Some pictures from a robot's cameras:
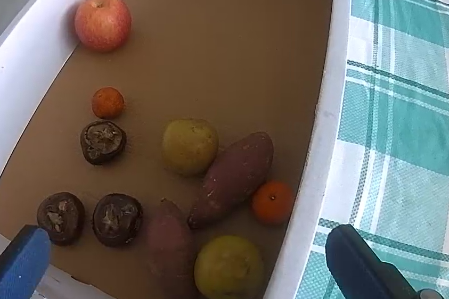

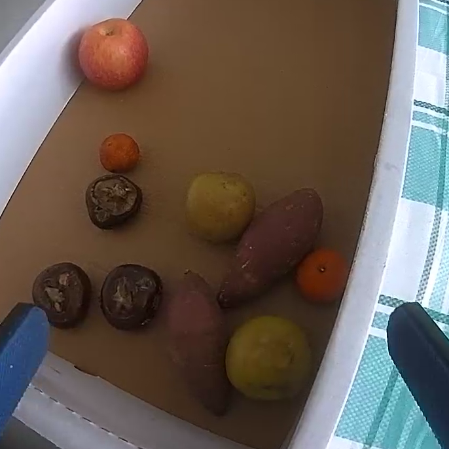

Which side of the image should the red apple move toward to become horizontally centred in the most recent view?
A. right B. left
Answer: A. right
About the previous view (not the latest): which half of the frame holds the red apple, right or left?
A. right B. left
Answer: B. left
